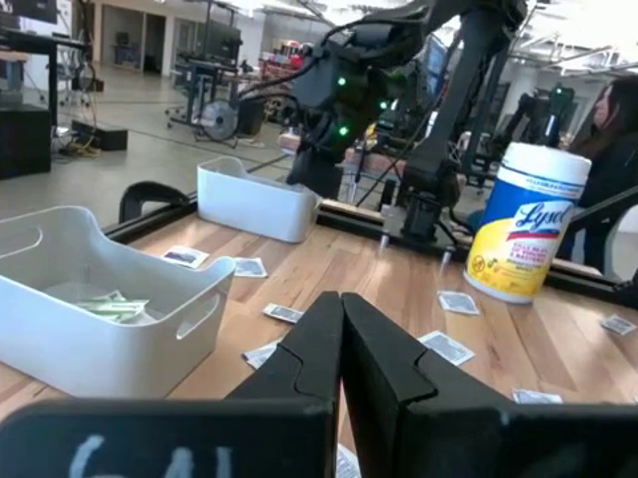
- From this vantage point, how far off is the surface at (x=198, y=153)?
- 4453 millimeters
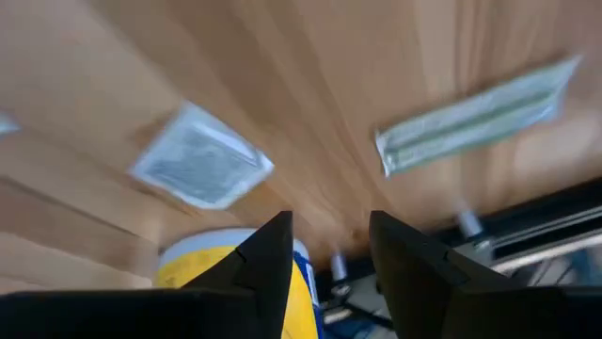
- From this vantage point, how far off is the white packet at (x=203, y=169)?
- 154 millimeters
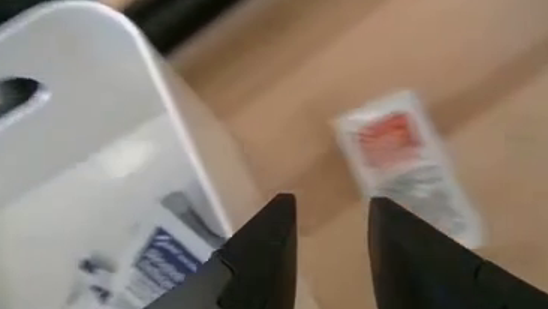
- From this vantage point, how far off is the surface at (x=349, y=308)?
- 174 millimeters
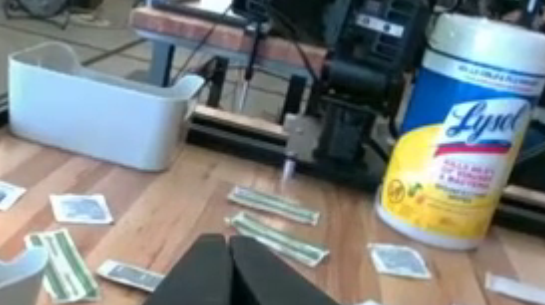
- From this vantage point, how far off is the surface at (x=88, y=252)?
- 476 millimeters
